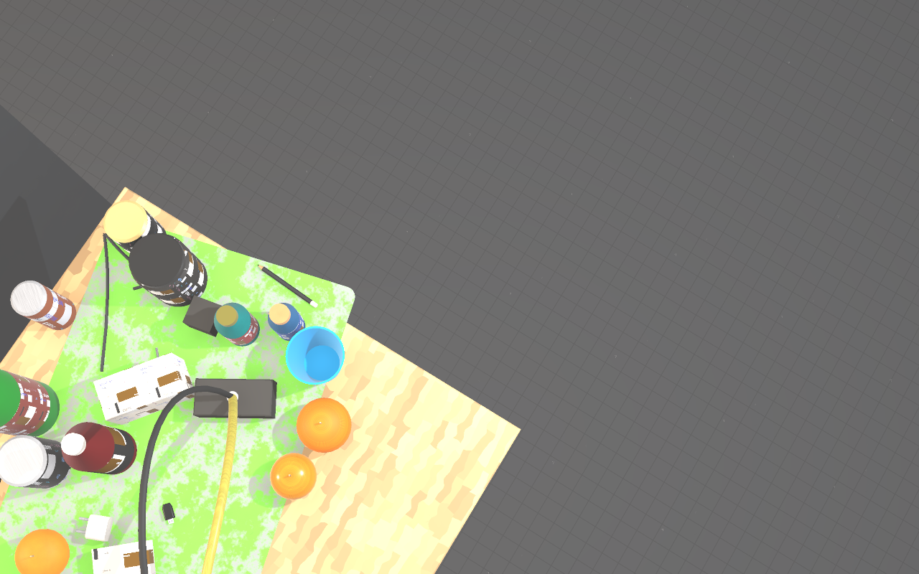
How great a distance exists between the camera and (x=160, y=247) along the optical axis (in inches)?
62.30

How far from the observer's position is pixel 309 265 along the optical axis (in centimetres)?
269.5

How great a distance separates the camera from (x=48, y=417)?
1.64m

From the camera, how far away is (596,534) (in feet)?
8.41

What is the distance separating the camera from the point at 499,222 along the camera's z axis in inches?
107.09

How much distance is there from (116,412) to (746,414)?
5.204ft

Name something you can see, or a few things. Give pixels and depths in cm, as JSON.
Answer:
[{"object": "can", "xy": [43, 305], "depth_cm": 157.9}, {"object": "bottle", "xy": [236, 324], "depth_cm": 159.7}]

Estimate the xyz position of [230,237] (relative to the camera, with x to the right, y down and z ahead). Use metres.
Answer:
(-0.573, -0.125, 2.709)

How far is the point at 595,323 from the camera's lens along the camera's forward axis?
2.67m

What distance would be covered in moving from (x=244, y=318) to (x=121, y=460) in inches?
10.91

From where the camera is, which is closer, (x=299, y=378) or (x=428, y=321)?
(x=299, y=378)

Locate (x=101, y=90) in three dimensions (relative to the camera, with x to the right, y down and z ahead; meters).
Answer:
(-0.923, -0.508, 2.788)

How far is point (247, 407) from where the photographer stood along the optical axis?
163.7 centimetres

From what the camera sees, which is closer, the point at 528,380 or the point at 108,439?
the point at 108,439

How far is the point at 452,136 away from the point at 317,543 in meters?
1.38

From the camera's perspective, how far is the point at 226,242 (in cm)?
270.6

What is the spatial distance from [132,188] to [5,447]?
128.3 cm

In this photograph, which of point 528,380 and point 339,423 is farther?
point 528,380
